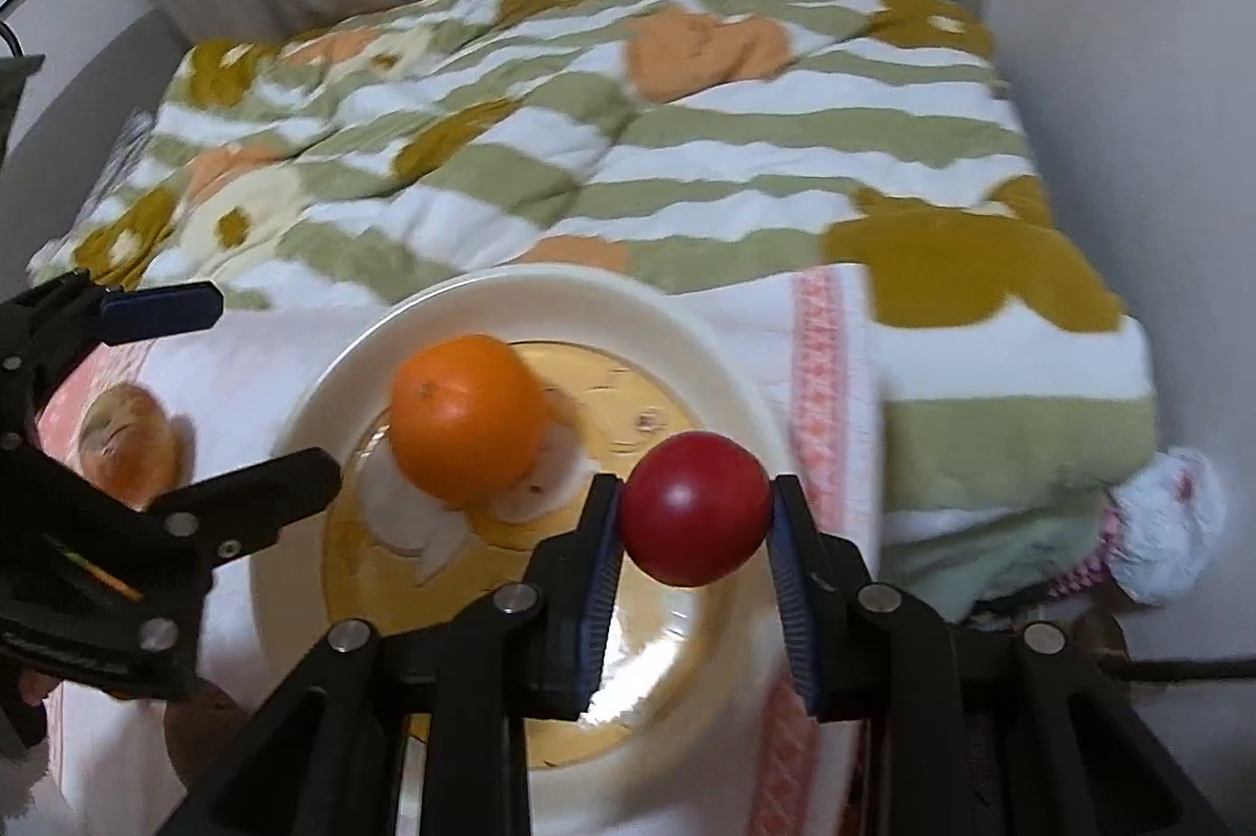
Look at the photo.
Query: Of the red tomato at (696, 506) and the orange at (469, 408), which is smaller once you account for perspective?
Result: red tomato
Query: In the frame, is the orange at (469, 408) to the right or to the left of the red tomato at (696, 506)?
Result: left
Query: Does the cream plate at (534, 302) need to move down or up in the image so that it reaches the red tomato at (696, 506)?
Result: down
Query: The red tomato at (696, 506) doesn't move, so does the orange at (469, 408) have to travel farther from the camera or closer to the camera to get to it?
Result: closer
